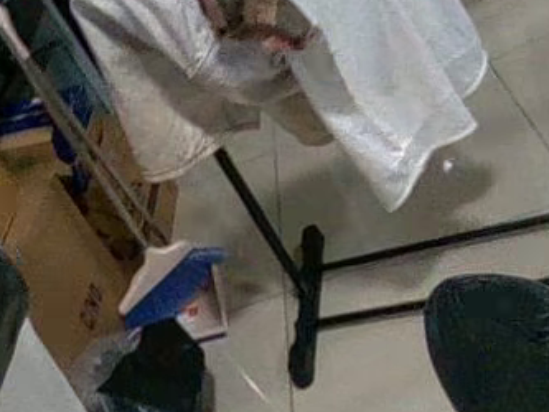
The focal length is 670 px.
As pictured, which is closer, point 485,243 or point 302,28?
point 302,28

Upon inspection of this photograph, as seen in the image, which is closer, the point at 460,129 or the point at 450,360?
the point at 450,360

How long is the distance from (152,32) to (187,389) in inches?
22.11

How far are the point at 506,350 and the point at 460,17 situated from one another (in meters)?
0.916

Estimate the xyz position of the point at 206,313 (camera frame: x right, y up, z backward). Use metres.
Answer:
(-0.134, -0.212, -1.281)

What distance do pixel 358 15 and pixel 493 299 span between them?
79.1 centimetres

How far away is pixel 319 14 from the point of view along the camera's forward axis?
80.1cm

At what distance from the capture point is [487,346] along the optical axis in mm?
92

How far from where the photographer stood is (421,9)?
0.897m

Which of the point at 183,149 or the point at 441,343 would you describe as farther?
the point at 183,149

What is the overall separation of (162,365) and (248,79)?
50.2 cm

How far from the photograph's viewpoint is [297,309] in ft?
3.996

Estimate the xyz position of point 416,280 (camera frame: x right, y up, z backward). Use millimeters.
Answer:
(232, -127, -1151)

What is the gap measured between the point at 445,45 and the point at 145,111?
40.9 cm

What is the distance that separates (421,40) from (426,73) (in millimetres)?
44

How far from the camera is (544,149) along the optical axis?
124.3cm

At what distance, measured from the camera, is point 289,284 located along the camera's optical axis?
4.182 ft

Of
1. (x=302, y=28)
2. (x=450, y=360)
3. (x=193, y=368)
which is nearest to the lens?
(x=450, y=360)

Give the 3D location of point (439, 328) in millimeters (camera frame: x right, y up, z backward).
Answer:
(25, -19, -105)

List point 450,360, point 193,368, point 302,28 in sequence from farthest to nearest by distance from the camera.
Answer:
point 193,368 → point 302,28 → point 450,360

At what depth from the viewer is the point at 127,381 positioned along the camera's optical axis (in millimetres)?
1055

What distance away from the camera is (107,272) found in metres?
1.291

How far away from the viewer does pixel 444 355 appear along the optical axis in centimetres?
10.4
